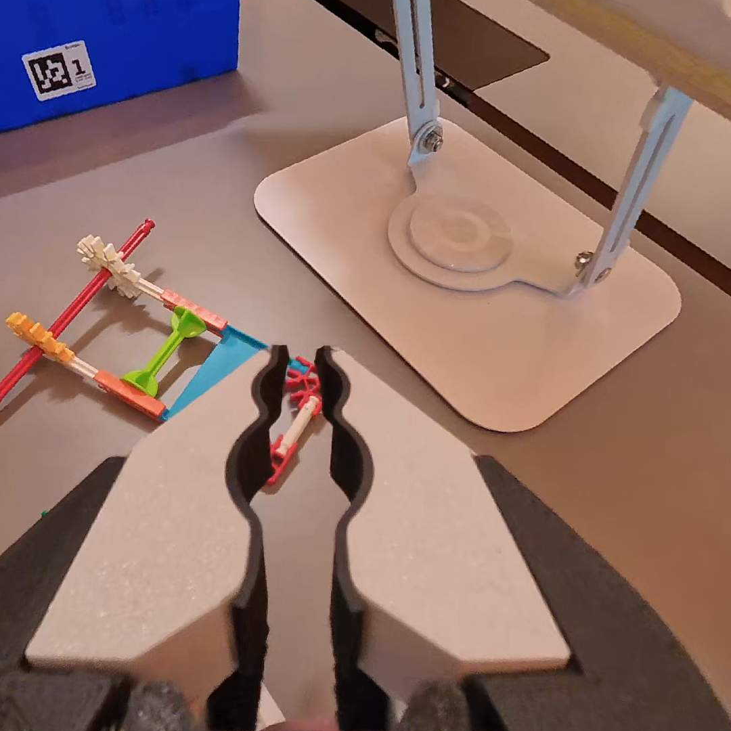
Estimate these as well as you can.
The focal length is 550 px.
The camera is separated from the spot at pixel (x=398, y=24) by 29cm.
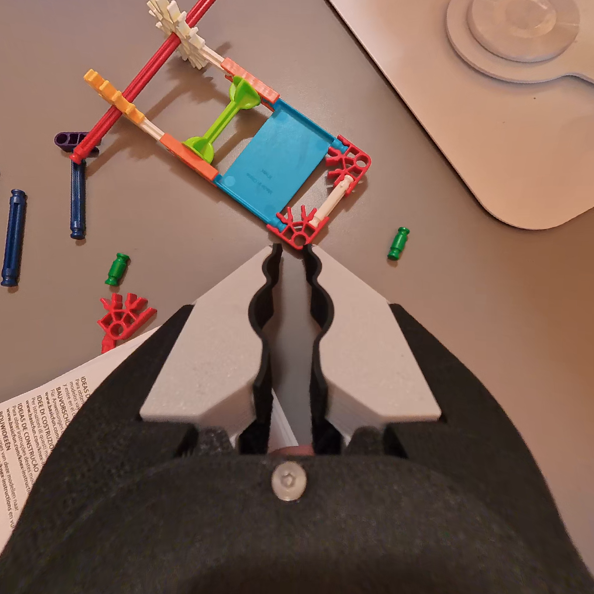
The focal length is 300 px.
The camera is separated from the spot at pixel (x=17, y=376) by 15cm.
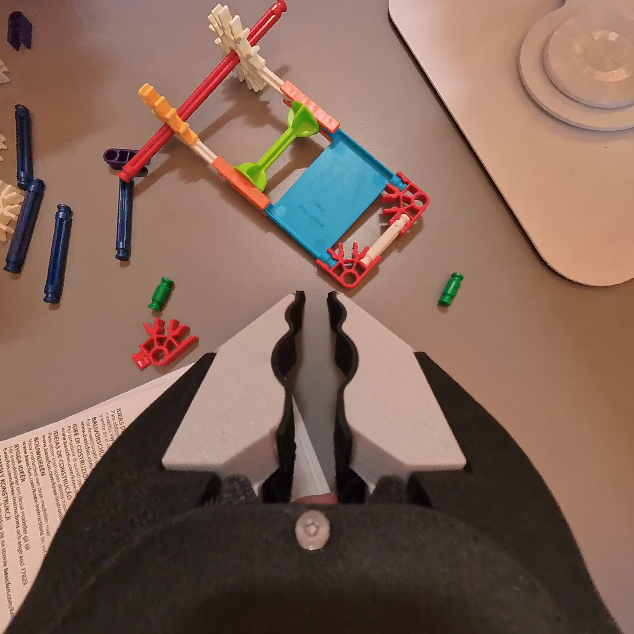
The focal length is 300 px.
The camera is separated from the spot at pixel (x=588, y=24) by 17cm.
